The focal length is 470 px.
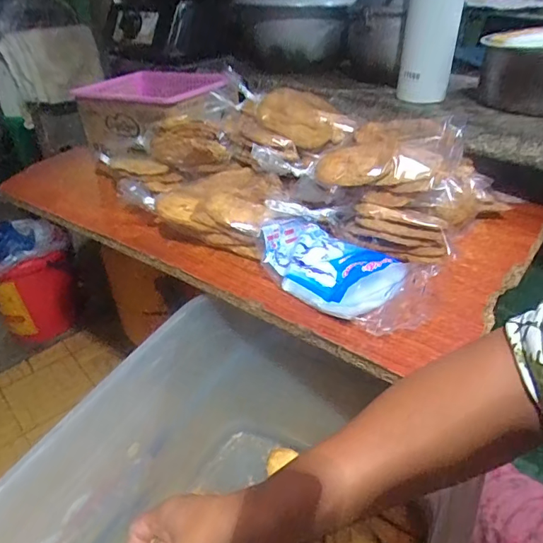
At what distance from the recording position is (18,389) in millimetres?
1307

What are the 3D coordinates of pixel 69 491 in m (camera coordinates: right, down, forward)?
(-0.183, 0.199, 0.424)

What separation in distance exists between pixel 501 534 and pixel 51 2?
5.634 feet

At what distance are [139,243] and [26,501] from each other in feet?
0.980

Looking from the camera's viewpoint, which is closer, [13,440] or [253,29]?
[253,29]

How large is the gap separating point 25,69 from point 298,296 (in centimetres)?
105.0

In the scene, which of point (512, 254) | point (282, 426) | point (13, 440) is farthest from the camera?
point (13, 440)

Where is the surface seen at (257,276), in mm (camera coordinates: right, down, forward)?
(-15, 6, 511)

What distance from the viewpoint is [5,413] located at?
123.4 cm

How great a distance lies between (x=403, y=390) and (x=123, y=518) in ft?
1.139

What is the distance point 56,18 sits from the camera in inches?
58.05

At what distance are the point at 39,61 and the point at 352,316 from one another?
1103 mm

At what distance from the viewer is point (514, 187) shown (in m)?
0.576

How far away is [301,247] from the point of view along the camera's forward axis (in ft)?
1.690

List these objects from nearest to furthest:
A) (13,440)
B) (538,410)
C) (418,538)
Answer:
1. (538,410)
2. (418,538)
3. (13,440)

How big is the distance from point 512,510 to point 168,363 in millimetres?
380

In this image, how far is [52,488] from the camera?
410 mm

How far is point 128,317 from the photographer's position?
1.273 metres

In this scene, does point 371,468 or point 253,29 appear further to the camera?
point 253,29

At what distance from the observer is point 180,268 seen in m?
0.536

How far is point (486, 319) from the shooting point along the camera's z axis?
44.2 centimetres

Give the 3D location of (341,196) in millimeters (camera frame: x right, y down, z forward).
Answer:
(80, -86, 534)

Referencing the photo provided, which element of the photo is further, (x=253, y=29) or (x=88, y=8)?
(x=88, y=8)
